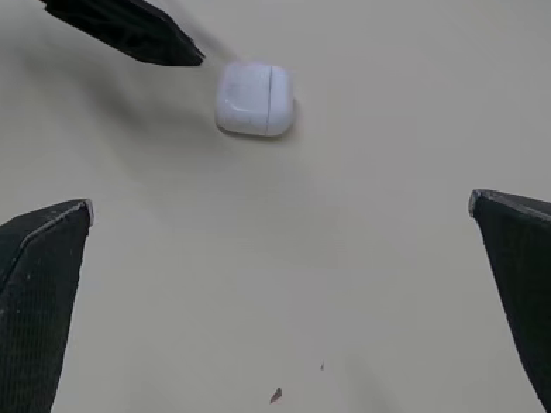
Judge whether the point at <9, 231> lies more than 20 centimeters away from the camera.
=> no
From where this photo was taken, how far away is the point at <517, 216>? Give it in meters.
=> 0.091 meters
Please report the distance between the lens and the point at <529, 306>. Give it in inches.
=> 3.5 inches
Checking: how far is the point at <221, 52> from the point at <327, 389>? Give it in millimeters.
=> 213 millimeters
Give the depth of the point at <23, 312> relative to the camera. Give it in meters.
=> 0.071 meters
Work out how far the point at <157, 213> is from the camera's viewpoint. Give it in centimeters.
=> 25.9 centimeters
